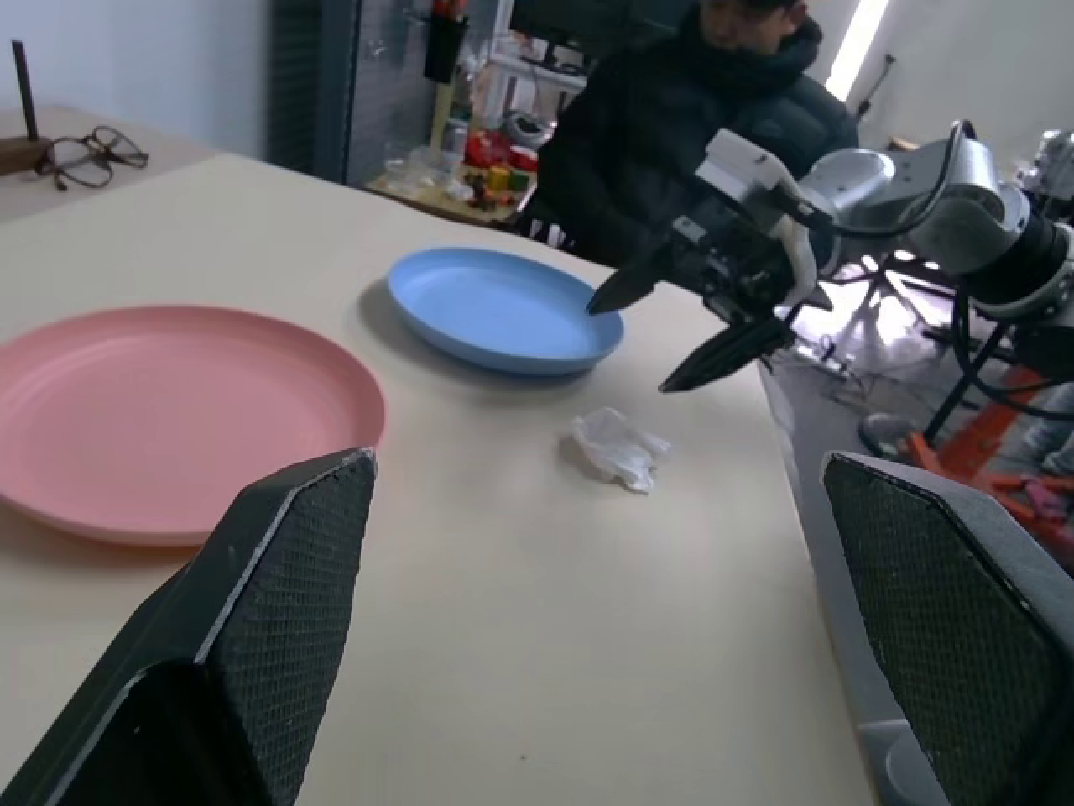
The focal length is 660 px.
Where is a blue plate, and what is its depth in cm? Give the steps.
Location: (505, 311)
Edge pixels: (388, 283), (619, 341)
Size in the image = √((619 − 388)² + (341 − 283)²) = 238 px
True size ≈ 18.5 cm
Distance = focal length × true size ÷ size in the image = 660 × 18.5 ÷ 238 = 51.3 cm
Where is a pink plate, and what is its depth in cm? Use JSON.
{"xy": [143, 415], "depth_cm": 33.6}
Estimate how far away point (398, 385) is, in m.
0.424
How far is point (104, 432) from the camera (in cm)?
31.9
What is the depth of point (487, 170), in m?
1.562
